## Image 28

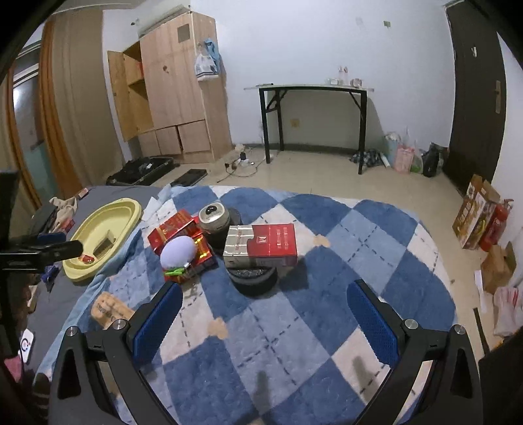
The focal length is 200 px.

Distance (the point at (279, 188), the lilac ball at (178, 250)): 1.211 meters
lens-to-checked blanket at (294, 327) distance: 0.238 meters
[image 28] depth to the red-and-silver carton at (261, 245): 0.258 meters
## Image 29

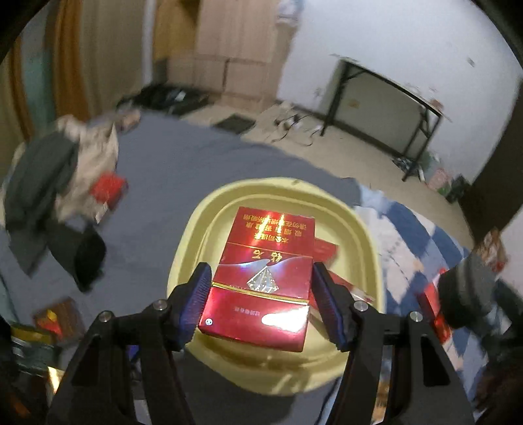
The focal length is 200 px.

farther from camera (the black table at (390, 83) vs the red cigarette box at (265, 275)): the black table
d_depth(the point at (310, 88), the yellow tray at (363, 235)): 1.359 meters
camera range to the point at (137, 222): 0.251 meters
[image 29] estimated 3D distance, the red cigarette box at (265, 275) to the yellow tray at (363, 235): 0.216 meters
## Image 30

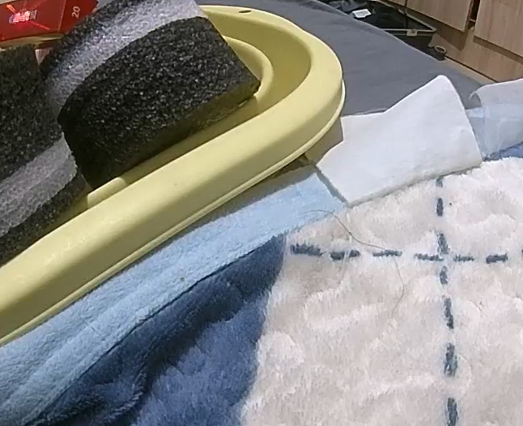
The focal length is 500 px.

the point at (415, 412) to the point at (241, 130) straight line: 0.096 meters
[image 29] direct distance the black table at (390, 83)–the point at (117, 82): 2.273 meters
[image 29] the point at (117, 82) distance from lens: 1.175 meters
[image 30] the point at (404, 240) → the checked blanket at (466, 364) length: 0.047 meters
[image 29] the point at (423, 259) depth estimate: 0.283 meters
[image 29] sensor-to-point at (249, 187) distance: 0.278 meters
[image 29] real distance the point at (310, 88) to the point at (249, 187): 1.864 meters
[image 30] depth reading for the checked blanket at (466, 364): 0.118 meters
